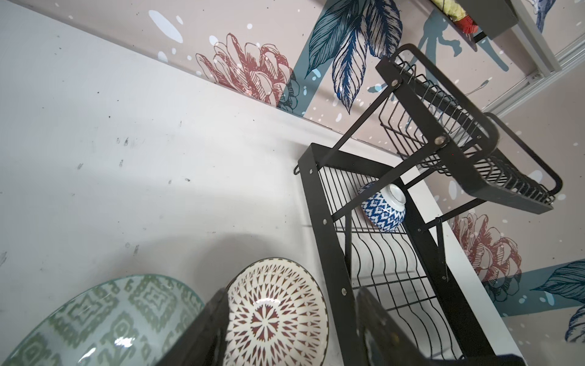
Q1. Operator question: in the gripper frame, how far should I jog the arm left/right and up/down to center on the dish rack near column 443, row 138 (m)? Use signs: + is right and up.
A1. +0.151, +0.030

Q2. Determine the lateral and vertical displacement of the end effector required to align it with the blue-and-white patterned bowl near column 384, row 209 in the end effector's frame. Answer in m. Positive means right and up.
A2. +0.195, -0.156

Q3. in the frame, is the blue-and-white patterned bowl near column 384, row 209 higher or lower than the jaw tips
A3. higher

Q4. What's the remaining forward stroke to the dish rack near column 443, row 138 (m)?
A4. 0.135

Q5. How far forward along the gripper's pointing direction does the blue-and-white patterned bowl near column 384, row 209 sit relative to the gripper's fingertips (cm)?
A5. 29.1

